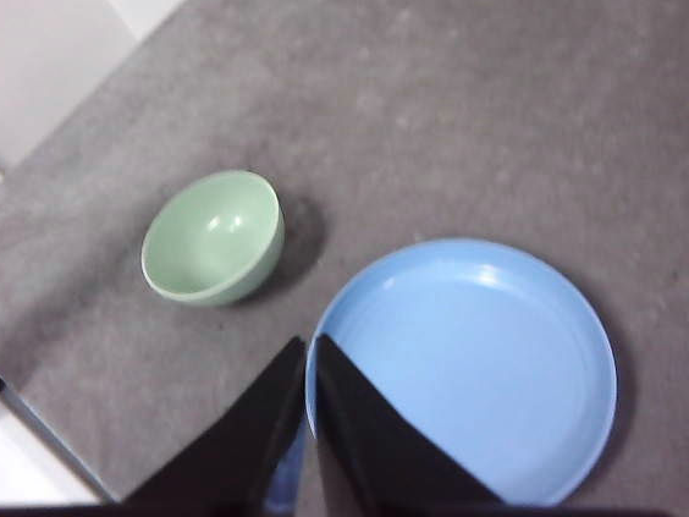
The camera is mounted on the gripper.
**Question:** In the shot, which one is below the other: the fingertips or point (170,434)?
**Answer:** Point (170,434)

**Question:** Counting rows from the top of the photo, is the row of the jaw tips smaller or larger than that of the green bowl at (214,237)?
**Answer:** Larger

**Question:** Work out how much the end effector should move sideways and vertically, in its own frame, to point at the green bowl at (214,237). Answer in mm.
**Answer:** 93 mm to the left / 141 mm down

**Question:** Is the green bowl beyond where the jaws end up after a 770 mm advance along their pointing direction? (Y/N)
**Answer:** N

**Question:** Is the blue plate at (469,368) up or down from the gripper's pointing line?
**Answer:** Down

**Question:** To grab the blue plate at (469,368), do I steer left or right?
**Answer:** Right

